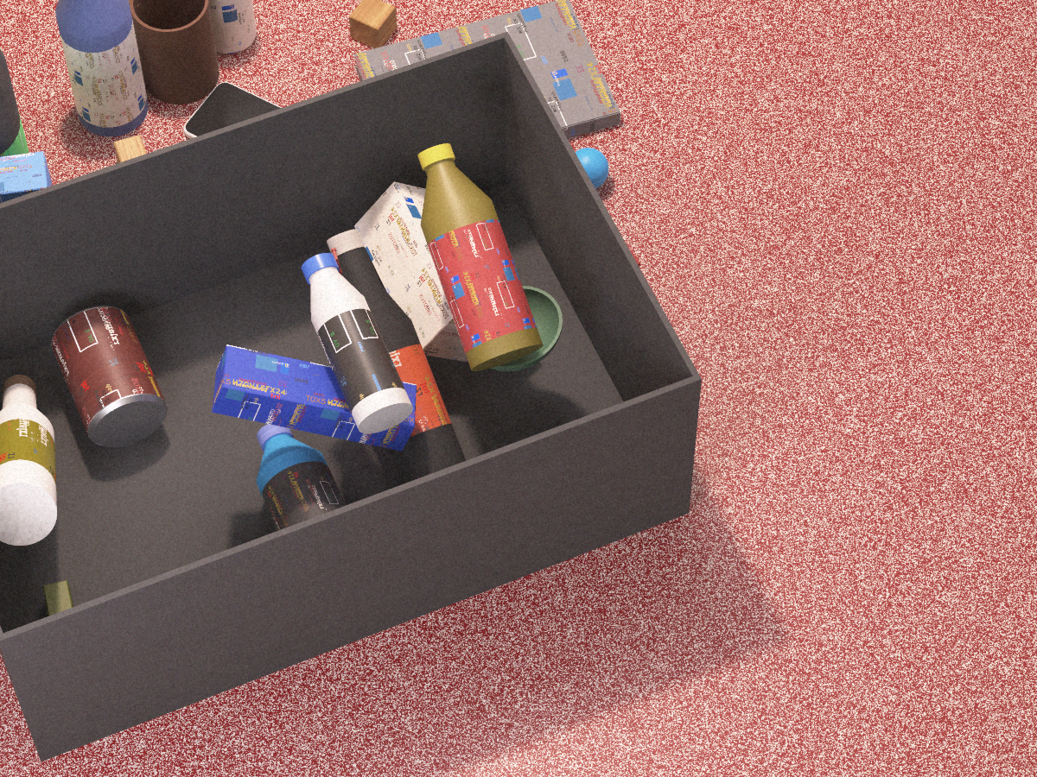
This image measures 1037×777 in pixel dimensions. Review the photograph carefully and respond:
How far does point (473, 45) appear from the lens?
2.46 m

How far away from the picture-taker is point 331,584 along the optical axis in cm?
229.3

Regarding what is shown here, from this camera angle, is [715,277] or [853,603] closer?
[853,603]

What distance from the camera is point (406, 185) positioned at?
2.53m

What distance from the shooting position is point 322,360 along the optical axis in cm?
254.3

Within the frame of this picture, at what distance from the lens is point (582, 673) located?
237.5 cm

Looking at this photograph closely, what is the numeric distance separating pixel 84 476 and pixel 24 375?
0.12 m

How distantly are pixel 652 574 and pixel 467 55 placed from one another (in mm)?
487

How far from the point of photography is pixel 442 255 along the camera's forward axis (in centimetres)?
237.2

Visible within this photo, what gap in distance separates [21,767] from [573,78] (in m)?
0.86

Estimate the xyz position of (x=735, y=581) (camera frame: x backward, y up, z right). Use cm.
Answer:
(-242.2, -16.8, 18.9)

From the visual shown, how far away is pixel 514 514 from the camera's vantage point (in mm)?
2327

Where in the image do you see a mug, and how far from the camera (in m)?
[175,48], 2.636 m

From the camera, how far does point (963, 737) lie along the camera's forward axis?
234.1 centimetres

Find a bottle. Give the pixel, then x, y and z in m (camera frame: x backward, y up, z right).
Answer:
[354,348], at (-2.327, 0.034, -0.137)

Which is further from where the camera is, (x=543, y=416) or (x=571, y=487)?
(x=543, y=416)

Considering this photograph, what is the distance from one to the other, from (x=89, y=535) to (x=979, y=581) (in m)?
0.78

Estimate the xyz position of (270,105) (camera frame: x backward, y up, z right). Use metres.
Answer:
(-2.695, 0.274, -0.240)
